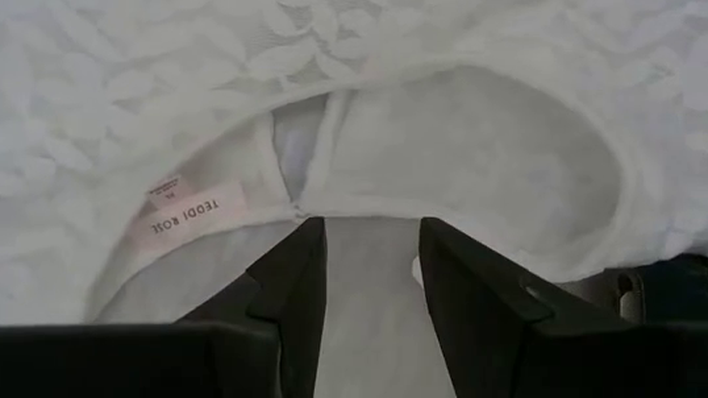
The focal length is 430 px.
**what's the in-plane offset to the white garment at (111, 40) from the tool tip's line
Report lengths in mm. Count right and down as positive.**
(-98, -44)

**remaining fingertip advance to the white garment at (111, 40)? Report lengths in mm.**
78

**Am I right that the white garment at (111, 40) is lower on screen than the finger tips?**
no

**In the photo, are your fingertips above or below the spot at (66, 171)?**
below

